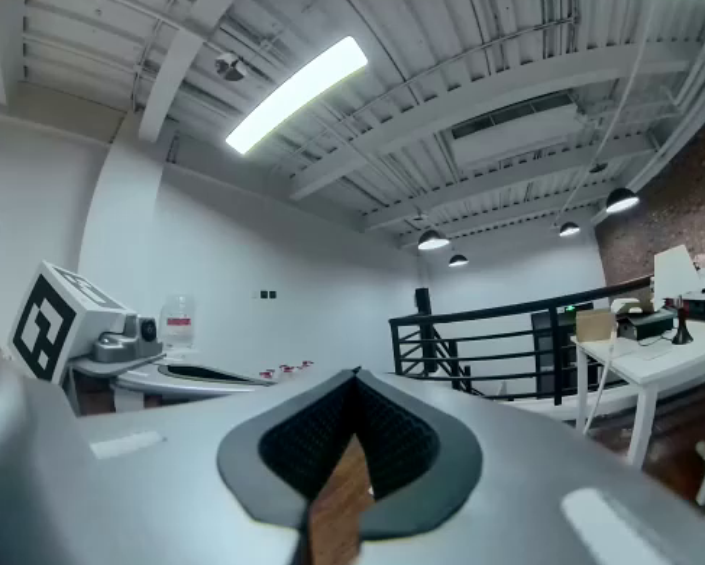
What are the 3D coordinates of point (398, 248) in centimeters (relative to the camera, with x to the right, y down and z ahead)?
(125.4, -91.5, 577.7)

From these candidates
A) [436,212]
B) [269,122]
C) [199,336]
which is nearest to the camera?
[269,122]

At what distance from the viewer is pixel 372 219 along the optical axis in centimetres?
425.6

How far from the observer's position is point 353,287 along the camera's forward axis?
395.7 cm

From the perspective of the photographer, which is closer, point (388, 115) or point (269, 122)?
point (269, 122)

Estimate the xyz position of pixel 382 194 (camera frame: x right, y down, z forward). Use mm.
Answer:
(535, -1548, 3650)

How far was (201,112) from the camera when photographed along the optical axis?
60.31 inches

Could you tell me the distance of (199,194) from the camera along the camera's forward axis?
1.930 m

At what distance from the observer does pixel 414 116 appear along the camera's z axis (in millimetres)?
1748

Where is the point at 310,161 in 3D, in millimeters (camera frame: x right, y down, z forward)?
(-553, -1551, 2548)

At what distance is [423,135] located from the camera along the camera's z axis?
182.4 cm

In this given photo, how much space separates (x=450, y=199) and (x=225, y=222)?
337.3 centimetres

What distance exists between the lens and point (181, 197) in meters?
1.785

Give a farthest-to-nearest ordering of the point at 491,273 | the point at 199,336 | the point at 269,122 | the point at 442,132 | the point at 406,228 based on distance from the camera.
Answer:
the point at 491,273 > the point at 406,228 > the point at 442,132 > the point at 199,336 > the point at 269,122

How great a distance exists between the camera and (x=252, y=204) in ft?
8.081

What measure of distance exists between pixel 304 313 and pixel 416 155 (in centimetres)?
265.1

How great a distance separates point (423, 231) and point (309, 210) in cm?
338.4

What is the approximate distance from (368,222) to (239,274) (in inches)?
110.69

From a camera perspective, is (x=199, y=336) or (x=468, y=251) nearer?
(x=199, y=336)

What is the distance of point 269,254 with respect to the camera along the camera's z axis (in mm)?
2636

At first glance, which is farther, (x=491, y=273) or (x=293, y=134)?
(x=491, y=273)

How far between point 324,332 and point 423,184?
2871mm

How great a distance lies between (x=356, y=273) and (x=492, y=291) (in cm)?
456.5
